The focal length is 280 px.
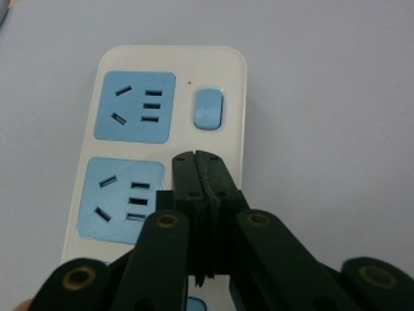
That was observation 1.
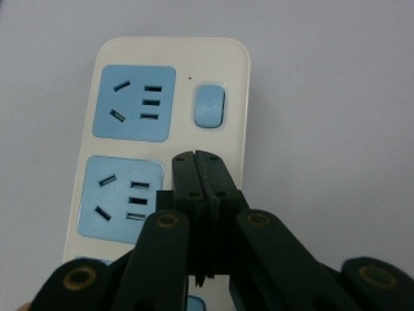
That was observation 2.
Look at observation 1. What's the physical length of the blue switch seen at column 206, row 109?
1.8 cm or so.
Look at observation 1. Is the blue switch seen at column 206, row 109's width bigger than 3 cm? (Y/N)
N.
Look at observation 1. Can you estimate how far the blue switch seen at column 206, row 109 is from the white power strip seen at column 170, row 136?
It comes to 1.9 cm.
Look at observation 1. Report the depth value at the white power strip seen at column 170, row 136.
It's about 11.9 cm away.
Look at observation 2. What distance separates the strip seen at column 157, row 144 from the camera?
11.6 cm from the camera.
